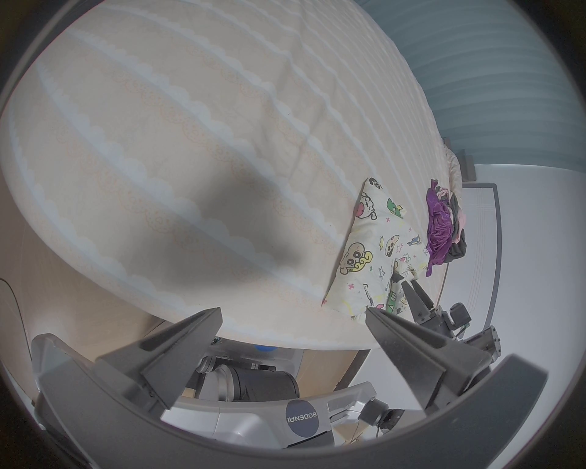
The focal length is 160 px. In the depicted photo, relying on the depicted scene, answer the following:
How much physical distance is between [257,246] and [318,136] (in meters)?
0.155

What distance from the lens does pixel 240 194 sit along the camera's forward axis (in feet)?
0.450

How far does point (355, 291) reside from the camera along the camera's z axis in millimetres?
182

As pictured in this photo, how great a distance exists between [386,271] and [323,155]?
0.201 meters

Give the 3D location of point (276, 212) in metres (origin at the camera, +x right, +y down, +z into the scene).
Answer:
(-0.016, -0.023, 0.158)

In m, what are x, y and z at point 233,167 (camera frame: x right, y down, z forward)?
(-0.053, -0.061, 0.131)

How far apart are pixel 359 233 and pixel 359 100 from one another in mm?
252

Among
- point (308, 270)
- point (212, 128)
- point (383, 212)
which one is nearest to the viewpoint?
point (212, 128)

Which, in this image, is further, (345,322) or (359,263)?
(345,322)

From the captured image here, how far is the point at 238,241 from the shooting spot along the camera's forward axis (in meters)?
0.139

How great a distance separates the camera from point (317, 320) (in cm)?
20.4

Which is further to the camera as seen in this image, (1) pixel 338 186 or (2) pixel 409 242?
(2) pixel 409 242

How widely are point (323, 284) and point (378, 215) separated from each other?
0.123 metres

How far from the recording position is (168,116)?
9.3 centimetres

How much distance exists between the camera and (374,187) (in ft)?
0.732

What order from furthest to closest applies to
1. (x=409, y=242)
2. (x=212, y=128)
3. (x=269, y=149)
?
(x=409, y=242)
(x=269, y=149)
(x=212, y=128)

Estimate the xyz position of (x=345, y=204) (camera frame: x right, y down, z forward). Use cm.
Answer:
(7.5, -4.3, 21.5)

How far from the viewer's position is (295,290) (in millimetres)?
178

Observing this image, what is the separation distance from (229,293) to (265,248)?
0.184 ft

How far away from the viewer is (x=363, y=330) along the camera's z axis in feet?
0.937

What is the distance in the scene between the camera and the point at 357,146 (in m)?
0.224

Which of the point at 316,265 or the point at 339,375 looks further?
the point at 339,375

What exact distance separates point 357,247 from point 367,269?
0.031 metres
